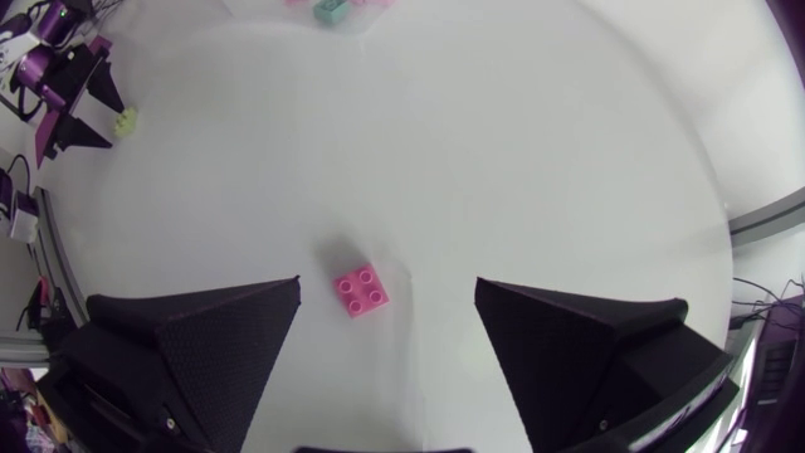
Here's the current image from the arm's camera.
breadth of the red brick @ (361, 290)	3.3 cm
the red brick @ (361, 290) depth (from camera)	20.6 cm
